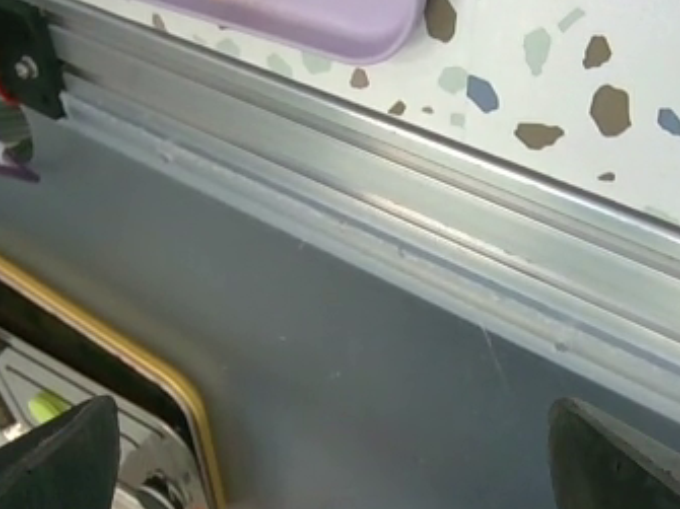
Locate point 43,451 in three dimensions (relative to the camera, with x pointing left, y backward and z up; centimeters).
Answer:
(4.2, -11.1, -2.8)

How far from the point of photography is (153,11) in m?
0.395

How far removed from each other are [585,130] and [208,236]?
0.255 meters

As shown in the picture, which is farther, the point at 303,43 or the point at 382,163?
the point at 382,163

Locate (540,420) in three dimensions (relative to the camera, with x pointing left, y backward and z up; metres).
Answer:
(-0.098, -0.383, -0.081)

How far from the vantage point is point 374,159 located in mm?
356

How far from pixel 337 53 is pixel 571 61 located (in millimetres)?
93

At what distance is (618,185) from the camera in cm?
28.8

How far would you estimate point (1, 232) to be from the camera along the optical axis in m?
0.681

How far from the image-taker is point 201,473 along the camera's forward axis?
2.140ft

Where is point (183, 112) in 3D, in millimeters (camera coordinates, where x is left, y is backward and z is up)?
(82, -423, 74)

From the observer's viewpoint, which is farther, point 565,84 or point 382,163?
point 382,163

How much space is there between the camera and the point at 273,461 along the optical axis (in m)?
0.608

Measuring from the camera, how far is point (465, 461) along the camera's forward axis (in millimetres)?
442

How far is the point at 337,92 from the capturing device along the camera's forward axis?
1.143 feet

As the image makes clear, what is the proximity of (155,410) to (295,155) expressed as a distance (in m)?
0.313

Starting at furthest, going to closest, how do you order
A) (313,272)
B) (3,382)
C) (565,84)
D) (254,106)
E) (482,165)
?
(3,382) > (313,272) > (254,106) > (482,165) > (565,84)

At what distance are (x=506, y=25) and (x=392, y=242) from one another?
12.5cm

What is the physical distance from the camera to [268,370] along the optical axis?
52.5 centimetres

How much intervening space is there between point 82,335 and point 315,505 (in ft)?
0.764

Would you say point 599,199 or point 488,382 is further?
point 488,382

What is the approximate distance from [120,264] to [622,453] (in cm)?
50.4

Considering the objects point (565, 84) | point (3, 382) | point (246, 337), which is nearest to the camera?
point (565, 84)
